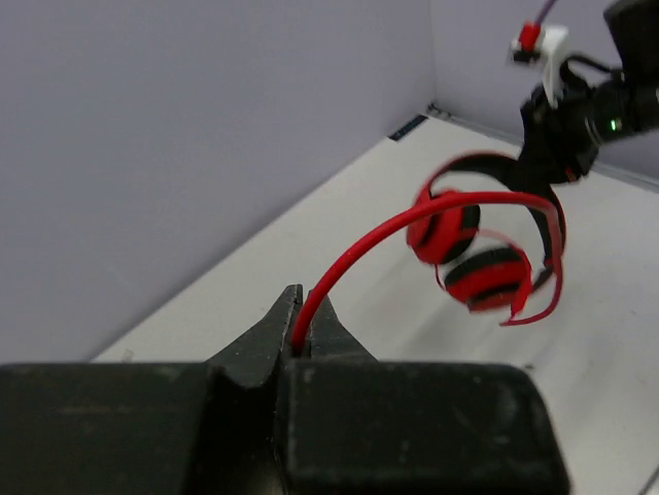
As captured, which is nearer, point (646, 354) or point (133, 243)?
point (646, 354)

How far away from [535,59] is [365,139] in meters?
0.551

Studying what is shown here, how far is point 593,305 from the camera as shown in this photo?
56.2cm

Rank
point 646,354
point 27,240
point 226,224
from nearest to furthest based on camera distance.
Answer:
point 646,354
point 27,240
point 226,224

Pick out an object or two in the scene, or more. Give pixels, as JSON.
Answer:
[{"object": "headphones", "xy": [479, 241]}, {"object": "cord", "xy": [356, 248]}]

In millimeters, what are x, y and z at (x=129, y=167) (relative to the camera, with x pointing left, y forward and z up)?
(301, 629, 131)

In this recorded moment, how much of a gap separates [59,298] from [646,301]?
884 mm

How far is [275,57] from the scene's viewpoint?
2.266 ft

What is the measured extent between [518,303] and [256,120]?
1.755ft

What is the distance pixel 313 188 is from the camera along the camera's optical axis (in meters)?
0.893

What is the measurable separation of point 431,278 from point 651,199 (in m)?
0.374

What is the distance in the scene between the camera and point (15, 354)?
66.0 cm

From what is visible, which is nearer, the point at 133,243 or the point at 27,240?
the point at 27,240

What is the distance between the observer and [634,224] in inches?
24.56

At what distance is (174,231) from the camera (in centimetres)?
73.3

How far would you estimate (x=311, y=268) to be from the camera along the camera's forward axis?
745 mm

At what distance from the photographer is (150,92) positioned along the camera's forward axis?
59.7cm

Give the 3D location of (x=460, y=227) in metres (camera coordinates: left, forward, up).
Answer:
(-0.139, 0.402, 0.024)
